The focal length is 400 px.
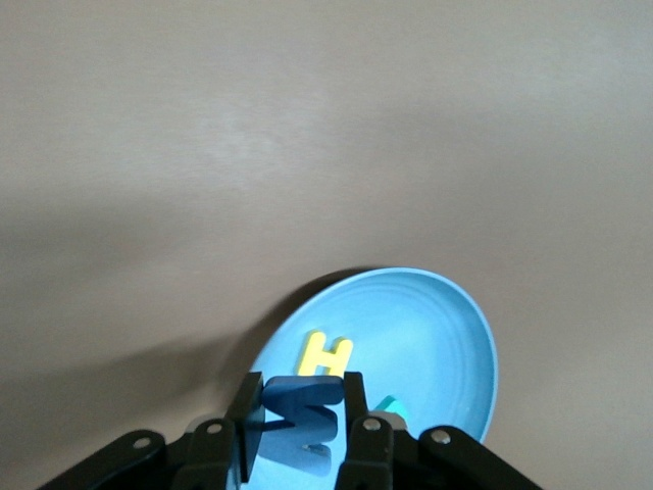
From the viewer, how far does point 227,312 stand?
23.4 cm

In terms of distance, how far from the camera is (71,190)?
0.195m

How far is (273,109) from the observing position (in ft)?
0.753

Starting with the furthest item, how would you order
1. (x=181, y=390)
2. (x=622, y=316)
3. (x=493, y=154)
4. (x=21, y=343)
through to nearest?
(x=622, y=316) → (x=493, y=154) → (x=181, y=390) → (x=21, y=343)

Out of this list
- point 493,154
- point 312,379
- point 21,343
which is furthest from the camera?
point 493,154

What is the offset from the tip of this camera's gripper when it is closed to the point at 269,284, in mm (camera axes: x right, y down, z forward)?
(-25, -37, 79)

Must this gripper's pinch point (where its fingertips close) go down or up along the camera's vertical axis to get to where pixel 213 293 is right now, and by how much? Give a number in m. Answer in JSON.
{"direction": "up", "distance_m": 0.032}

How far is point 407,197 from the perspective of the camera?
0.274 m

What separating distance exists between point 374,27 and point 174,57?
0.124 m

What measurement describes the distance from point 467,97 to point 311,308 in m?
0.187

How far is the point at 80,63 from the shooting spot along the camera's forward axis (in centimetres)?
18.9

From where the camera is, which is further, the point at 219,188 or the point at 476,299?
the point at 476,299

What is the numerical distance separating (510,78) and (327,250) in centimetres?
19.4

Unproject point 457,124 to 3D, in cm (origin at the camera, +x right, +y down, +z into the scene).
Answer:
(9.3, -8.8, 28.2)

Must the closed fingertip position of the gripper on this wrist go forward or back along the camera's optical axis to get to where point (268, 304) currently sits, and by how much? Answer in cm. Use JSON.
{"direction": "forward", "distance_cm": 8.0}

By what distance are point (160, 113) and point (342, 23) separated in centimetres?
12.1

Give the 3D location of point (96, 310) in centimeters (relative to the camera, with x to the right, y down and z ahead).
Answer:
(-12.2, 3.4, 20.7)

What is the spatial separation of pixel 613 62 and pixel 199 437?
41.9 centimetres

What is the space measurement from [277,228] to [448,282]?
12.0 centimetres

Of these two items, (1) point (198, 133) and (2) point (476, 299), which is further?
(2) point (476, 299)

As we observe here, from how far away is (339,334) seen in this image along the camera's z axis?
0.261 metres

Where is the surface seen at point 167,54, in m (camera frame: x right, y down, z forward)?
(-0.084, -0.100, 0.204)

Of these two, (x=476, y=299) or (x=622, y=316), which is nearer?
(x=476, y=299)

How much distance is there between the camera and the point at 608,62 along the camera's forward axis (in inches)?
13.18

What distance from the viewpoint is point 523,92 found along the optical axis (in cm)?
30.3

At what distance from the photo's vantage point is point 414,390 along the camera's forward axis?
0.293 m

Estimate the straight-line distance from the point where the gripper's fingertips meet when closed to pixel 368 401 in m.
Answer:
0.132
